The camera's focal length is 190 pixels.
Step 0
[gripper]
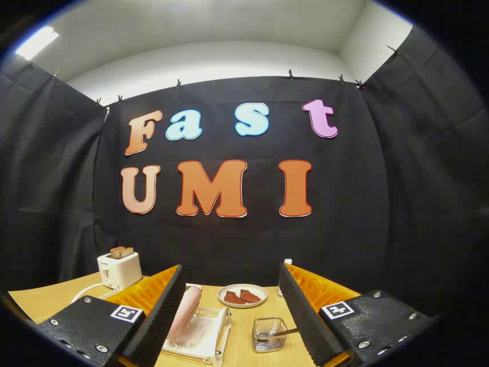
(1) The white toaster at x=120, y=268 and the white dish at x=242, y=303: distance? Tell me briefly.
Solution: It comes to 47.1cm.
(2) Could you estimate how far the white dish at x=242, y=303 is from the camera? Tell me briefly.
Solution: 52.1cm or so.
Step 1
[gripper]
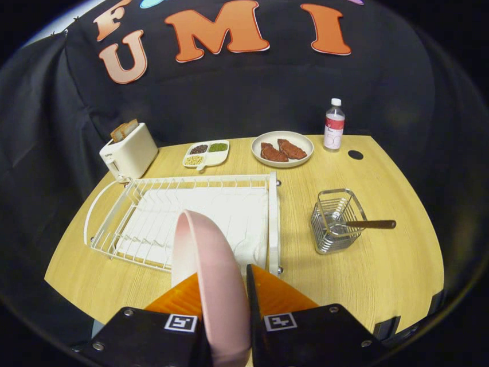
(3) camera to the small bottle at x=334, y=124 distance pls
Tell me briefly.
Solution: I'd say 47.6cm.
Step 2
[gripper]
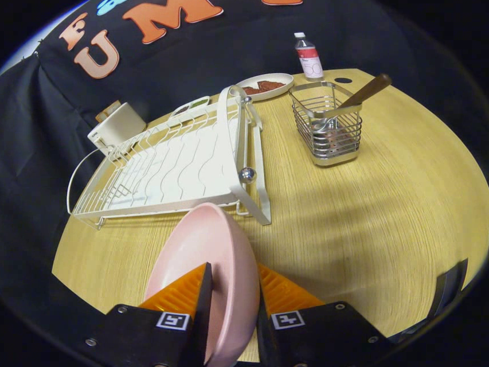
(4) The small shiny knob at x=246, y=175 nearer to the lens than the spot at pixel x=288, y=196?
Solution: Yes
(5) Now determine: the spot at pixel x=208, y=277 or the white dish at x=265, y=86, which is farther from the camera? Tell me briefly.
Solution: The white dish at x=265, y=86 is the more distant one.
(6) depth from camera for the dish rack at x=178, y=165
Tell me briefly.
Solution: Roughly 35.7cm.
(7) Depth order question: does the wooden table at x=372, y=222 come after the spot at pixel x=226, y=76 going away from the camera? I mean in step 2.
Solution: No
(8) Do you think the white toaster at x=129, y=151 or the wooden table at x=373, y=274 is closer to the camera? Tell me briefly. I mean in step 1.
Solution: Looks like the wooden table.
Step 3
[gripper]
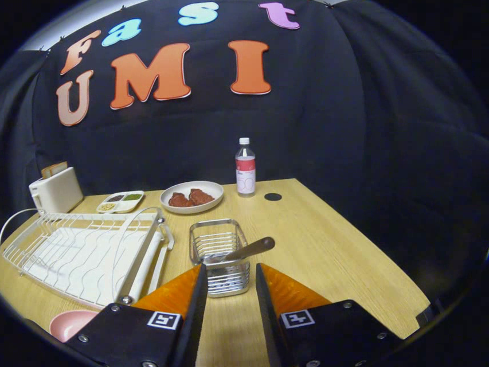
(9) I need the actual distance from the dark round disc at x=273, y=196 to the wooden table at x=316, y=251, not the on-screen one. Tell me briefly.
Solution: About 25.0cm.
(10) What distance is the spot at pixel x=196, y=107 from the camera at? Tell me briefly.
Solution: The spot at pixel x=196, y=107 sits about 60.5cm away.
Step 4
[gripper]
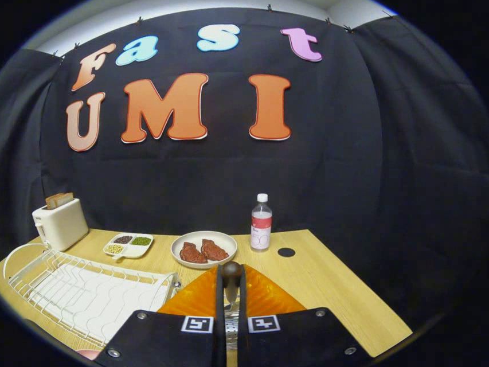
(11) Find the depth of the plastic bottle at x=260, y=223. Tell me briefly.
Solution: I'd say 48.7cm.
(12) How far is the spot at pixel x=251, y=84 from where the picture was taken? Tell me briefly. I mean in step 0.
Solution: 96.5cm.
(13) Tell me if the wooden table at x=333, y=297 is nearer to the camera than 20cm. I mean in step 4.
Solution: No
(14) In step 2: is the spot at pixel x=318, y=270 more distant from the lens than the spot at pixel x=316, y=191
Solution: No
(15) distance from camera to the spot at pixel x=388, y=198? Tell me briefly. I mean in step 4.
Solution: The spot at pixel x=388, y=198 sits about 58.5cm away.
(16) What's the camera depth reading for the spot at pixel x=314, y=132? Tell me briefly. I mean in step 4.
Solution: About 63.6cm from the camera.
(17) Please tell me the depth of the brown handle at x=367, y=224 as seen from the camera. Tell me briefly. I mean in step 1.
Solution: About 21.5cm.
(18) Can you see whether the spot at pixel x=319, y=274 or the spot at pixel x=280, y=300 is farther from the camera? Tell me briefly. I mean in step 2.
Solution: My answer is the spot at pixel x=319, y=274.
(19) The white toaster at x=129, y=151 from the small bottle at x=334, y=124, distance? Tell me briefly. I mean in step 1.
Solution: 61.4cm or so.
